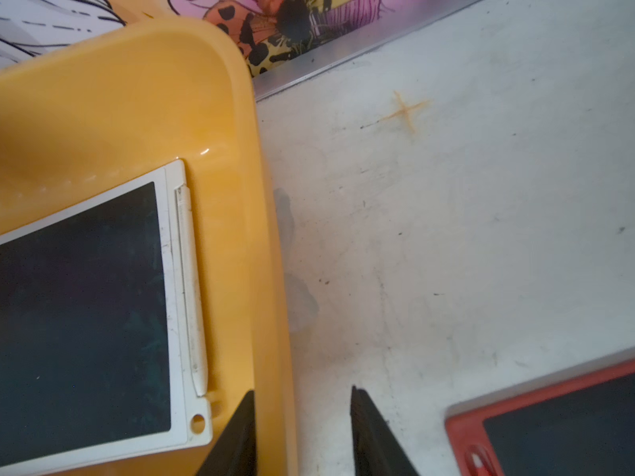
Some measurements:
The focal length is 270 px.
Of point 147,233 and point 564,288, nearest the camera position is point 564,288.
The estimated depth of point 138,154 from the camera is 17.1 centimetres.
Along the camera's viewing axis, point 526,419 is 11.9 centimetres out.
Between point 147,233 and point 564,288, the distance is 23.3 centimetres.
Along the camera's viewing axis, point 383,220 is 15.4 centimetres out.
